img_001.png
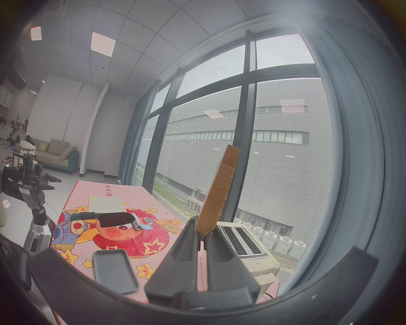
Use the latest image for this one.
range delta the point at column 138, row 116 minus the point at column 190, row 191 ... 4.2 feet.
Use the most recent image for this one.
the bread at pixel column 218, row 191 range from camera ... 0.2 feet.
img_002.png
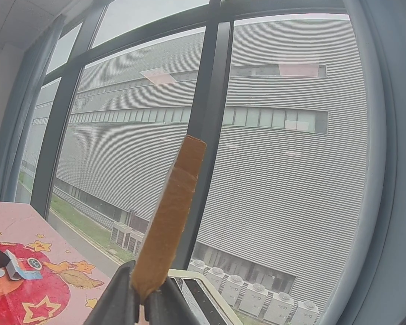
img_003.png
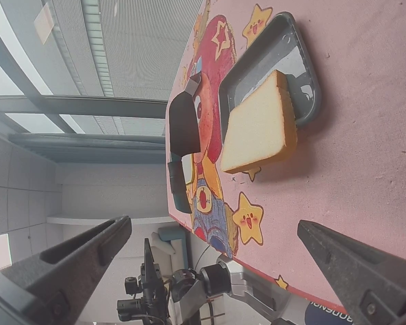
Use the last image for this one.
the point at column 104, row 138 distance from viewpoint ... 7.1 feet.
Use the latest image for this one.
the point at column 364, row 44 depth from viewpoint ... 0.2 feet.
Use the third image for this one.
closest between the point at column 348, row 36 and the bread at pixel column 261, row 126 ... The point at column 348, row 36.
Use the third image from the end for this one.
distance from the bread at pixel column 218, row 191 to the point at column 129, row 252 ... 1.4 feet.
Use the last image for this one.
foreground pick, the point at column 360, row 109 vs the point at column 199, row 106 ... The point at column 360, row 109.
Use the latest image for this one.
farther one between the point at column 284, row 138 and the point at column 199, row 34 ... The point at column 199, row 34.
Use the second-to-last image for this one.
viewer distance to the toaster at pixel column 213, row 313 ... 0.8 feet.
